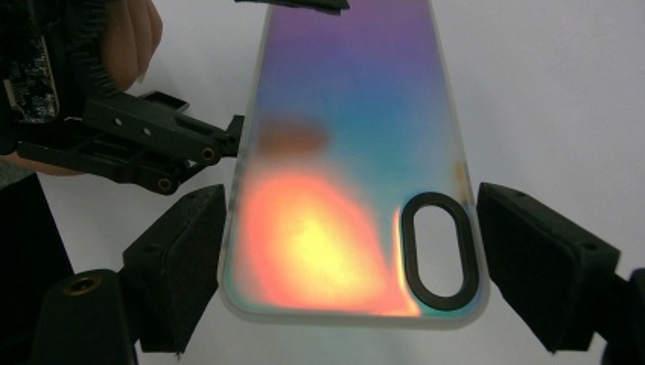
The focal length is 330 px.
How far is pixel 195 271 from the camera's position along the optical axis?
68 mm

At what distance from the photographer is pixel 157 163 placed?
0.436ft

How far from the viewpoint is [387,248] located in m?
0.080

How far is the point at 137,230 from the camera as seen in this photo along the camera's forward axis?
0.749 feet

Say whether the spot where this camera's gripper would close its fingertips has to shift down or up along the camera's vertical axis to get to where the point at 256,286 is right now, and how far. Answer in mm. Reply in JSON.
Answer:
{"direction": "down", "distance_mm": 18}

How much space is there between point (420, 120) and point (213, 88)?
0.200 m

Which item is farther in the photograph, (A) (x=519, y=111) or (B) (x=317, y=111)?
(A) (x=519, y=111)

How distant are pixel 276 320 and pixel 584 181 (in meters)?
0.260

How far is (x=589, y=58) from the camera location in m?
0.261

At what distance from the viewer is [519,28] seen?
0.268m

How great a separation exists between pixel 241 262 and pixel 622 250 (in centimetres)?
27.1

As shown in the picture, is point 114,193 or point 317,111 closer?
point 317,111

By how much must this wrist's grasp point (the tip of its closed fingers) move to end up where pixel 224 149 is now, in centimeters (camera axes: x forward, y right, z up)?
(1.6, -4.7, 1.9)

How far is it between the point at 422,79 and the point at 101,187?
0.232 m

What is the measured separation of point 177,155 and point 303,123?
0.058 m

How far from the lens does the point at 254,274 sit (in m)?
0.078

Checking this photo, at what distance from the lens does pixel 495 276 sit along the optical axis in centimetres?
8.3

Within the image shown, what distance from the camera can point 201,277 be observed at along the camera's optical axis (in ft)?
0.234

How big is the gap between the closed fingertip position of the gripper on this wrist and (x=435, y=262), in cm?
14.0

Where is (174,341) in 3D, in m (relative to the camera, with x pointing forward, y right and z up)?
(0.061, -0.027, -0.030)

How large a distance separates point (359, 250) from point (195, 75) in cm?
23.1

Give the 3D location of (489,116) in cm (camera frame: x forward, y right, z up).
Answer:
(25.0, 12.7, 5.0)

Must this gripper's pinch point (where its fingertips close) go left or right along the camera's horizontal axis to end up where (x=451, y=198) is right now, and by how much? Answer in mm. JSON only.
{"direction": "right", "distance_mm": 25}

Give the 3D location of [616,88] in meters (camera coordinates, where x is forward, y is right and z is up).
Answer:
(0.255, 0.229, 0.072)

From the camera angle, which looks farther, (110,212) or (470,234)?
(110,212)

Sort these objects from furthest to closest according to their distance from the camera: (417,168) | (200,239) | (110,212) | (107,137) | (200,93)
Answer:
(200,93)
(110,212)
(107,137)
(417,168)
(200,239)

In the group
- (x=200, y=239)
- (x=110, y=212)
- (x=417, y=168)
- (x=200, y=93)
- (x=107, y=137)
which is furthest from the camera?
(x=200, y=93)
